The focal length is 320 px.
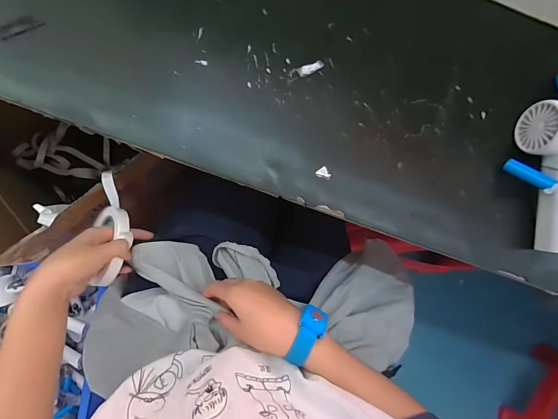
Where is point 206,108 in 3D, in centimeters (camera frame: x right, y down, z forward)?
(-7.6, -10.5, 32.6)

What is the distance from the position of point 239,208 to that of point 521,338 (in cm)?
118.9

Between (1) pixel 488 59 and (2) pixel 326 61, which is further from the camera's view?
(1) pixel 488 59

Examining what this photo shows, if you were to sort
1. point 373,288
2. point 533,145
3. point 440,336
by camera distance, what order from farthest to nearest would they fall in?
point 440,336 → point 373,288 → point 533,145

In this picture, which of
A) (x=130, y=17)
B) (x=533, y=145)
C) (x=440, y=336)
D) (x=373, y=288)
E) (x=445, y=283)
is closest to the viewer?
(x=130, y=17)

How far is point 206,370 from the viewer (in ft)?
1.024

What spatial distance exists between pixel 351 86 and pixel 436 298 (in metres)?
1.306

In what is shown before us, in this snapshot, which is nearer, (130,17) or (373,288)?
(130,17)

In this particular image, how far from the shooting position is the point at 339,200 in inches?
13.53

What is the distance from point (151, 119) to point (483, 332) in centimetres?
145.9

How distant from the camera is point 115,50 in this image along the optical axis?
0.313 metres

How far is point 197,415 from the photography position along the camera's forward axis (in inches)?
9.94

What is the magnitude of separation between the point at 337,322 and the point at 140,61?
0.402 m

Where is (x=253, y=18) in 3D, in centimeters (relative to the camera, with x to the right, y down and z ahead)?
(-2.9, -20.7, 34.2)

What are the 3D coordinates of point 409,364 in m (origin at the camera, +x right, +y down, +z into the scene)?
(0.639, 0.770, 1.631)

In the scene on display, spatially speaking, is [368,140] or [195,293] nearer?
[368,140]

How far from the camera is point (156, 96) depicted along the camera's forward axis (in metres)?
0.317

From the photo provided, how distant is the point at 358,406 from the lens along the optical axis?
279 mm

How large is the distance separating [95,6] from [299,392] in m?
0.434

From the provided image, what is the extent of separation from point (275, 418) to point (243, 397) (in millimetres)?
33

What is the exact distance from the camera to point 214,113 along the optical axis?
32.8 cm

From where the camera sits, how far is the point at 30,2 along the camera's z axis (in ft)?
0.979

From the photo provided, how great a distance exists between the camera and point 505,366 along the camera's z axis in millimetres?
1277
